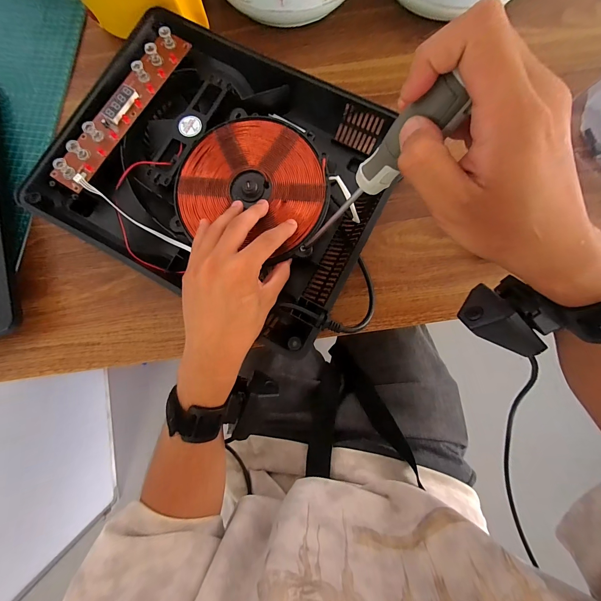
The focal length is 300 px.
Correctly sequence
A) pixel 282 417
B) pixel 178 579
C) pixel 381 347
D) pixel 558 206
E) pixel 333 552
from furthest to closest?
pixel 381 347 > pixel 282 417 > pixel 333 552 > pixel 178 579 > pixel 558 206

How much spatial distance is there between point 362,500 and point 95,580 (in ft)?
0.829

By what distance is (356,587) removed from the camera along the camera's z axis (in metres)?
0.246

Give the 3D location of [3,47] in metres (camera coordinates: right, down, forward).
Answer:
(-0.404, -0.344, 0.378)

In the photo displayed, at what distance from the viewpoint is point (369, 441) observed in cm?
43.8

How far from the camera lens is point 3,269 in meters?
0.305

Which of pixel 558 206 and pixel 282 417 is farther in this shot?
pixel 282 417

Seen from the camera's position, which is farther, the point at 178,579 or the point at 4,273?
the point at 4,273

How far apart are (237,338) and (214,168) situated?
0.601 feet

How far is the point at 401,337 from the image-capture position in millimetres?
536

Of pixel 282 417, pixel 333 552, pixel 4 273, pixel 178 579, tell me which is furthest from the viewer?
pixel 282 417

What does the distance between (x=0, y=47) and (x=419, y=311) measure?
649 mm

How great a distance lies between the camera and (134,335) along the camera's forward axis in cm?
33.1

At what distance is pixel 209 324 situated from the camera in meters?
0.239

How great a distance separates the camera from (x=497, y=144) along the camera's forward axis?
12.7 cm

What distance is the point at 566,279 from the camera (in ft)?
0.537

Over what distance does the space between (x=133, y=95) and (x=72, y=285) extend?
0.224 meters

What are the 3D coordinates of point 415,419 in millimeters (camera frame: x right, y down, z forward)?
(173, 179, 464)

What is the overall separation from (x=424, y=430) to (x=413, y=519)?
0.551 ft

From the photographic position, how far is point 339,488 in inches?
13.49

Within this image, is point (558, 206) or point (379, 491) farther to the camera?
point (379, 491)

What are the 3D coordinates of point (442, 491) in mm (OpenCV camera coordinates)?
(190, 257, 419)

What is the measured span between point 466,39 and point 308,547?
13.94 inches
